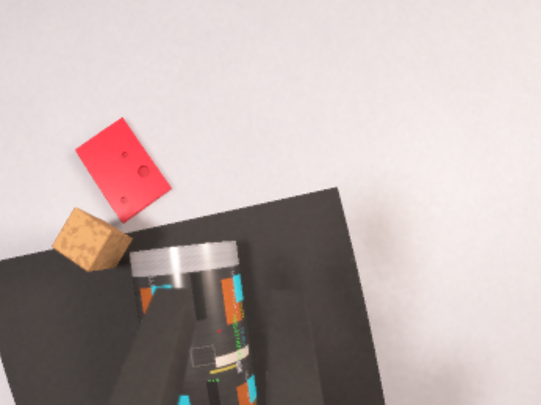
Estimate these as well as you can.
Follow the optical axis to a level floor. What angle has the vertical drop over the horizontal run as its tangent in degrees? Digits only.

75

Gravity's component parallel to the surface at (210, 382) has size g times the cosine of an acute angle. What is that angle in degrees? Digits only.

82

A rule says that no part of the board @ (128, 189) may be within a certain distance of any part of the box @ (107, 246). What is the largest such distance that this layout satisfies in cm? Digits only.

0.6

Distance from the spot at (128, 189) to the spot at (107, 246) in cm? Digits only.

8.3

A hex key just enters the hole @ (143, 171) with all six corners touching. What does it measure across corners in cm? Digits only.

0.9

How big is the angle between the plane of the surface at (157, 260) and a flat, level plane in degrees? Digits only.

27

